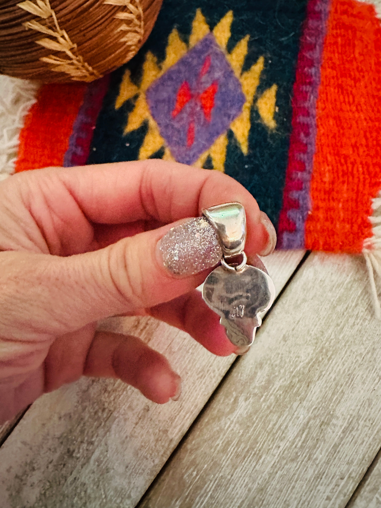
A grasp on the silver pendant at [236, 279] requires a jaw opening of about 1.6 centimetres.
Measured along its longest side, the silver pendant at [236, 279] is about 3.6 centimetres.
